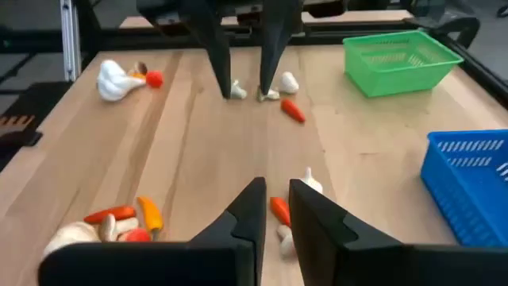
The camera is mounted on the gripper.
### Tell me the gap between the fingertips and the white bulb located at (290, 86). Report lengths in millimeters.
332

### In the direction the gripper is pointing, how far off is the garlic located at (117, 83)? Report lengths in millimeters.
312

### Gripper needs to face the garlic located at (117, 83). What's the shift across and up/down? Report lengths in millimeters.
left by 226; up by 3

